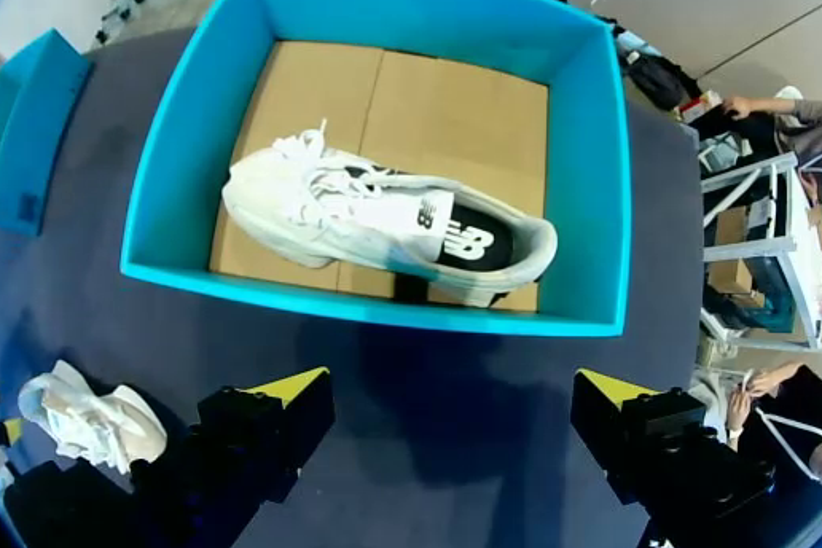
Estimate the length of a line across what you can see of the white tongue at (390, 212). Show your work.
True span ≈ 6.8 cm
Opposite edges: (356, 203), (447, 228)
Apparent span = √((447 - 356)² + (228 - 203)²) = 94 px
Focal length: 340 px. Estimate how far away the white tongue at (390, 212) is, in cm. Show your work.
Distance = focal length · true span / apparent span = 340 · 6.8 / 94 = 24.6 cm
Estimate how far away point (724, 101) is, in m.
1.074
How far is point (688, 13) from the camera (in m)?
1.031
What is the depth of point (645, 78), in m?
1.425
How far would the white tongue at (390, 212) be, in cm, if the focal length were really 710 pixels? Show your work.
Distance = focal length · true span / apparent span = 710 · 6.8 / 94 = 51.4 cm
